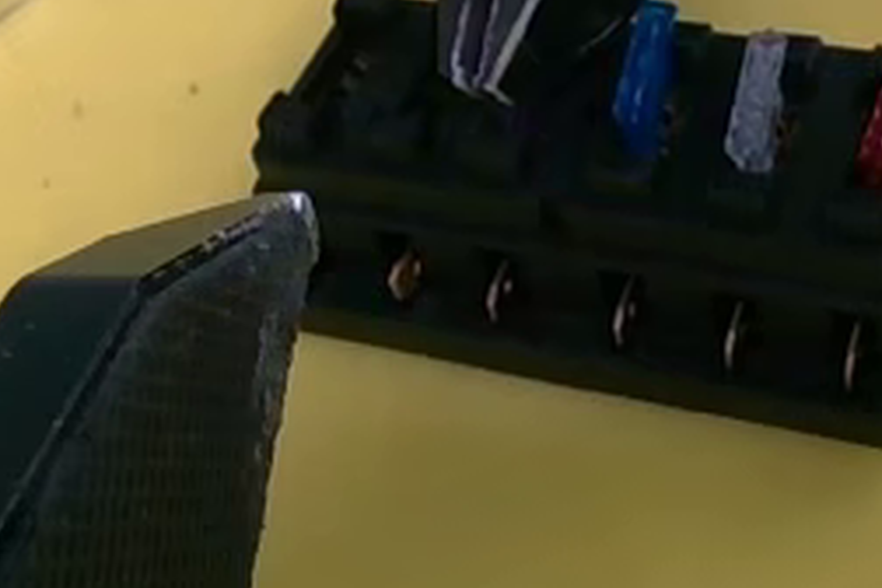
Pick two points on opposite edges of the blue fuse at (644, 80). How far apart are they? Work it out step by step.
Physical size ≈ 1.9 cm
Edge pixels: (632, 155), (657, 3)
Size in the image = √((657 - 632)² + (155 - 3)²) = 154 px
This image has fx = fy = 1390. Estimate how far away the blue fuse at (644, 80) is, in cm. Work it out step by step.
Depth = focal length × physical size / size in the image = 1390 × 1.9 / 154 = 17.1 cm
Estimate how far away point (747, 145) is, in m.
0.160
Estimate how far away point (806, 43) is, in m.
0.168
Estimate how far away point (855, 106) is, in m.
0.164
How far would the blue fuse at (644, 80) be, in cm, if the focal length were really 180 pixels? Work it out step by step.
Depth = focal length × physical size / size in the image = 180 × 1.9 / 154 = 2.2 cm
